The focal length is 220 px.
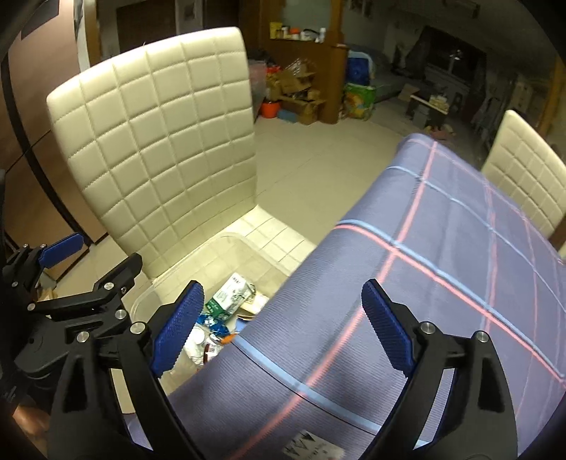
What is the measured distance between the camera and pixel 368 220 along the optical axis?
0.240 meters

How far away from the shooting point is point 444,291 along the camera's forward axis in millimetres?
180

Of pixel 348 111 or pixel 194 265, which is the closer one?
pixel 194 265

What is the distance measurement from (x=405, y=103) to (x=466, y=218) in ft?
13.709

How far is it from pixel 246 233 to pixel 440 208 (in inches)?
19.20

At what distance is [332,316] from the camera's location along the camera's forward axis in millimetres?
170

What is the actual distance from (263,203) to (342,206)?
1.644ft

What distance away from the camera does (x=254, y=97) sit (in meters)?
1.831

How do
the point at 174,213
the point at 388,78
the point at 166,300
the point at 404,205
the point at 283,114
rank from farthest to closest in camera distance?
the point at 388,78 > the point at 283,114 > the point at 174,213 > the point at 166,300 > the point at 404,205

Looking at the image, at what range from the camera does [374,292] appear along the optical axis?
3.93 inches

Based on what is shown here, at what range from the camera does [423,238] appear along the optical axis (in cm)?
22.5

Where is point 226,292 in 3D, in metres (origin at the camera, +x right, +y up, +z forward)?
(-0.117, -0.136, 0.428)

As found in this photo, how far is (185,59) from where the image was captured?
27.3 cm

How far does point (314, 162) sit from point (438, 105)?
2286mm

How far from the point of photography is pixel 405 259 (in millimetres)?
206

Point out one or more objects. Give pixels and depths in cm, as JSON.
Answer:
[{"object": "tabletop", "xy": [442, 283], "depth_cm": 18.7}, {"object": "carton", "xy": [232, 295], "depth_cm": 42.1}]

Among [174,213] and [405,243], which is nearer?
[405,243]

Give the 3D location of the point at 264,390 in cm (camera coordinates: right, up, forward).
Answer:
(-1.4, -12.2, 12.9)
